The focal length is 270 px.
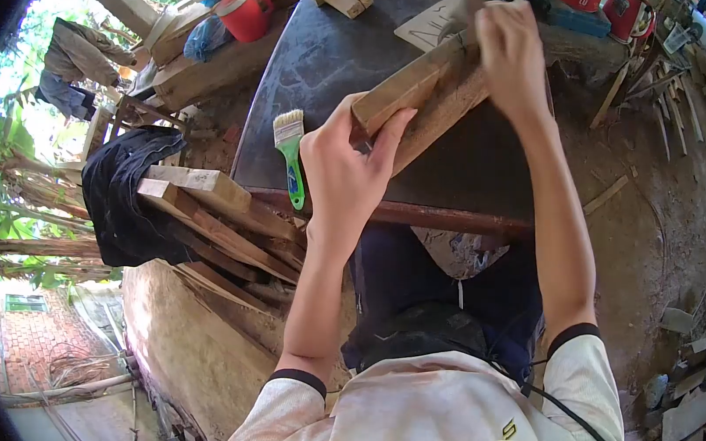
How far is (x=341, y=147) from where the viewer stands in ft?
0.711

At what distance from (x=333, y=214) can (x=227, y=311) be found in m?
1.296

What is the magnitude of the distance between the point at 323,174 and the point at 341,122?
0.047m

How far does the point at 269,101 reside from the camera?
0.530m

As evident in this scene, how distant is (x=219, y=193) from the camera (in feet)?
1.437

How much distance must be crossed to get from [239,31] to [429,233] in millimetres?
1166

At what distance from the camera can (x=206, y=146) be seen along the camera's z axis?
59.91 inches

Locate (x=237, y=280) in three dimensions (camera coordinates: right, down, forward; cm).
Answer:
(-42.0, 21.4, 89.2)

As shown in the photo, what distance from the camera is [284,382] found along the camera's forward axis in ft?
0.993

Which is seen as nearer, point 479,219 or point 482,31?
point 482,31

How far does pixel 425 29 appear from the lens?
45.1 centimetres

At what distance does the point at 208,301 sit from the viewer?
4.078 ft

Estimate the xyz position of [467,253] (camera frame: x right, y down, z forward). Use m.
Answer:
(0.473, 0.139, 1.048)

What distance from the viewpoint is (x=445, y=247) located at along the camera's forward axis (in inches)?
42.68

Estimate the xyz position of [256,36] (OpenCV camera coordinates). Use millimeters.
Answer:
(-430, -787, 906)

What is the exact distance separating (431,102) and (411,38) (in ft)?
1.037

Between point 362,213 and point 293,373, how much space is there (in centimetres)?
24.4

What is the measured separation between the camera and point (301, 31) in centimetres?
54.6

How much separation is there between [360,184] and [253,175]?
13.77 inches
